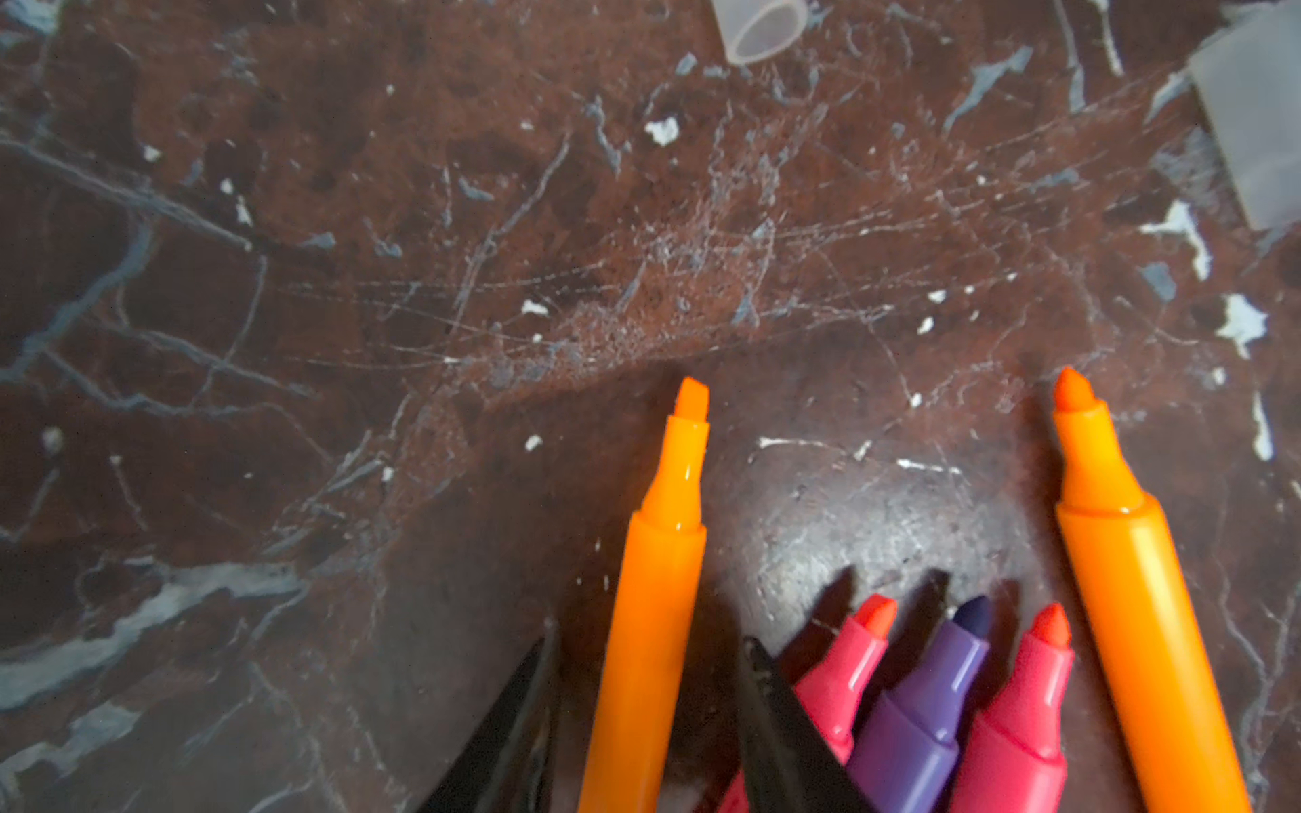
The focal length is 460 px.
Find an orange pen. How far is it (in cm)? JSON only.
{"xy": [666, 532], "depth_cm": 8.4}
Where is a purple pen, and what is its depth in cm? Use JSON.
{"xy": [905, 755], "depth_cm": 8.8}
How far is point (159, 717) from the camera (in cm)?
9.7
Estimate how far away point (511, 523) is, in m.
0.096
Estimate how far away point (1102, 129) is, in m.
0.093
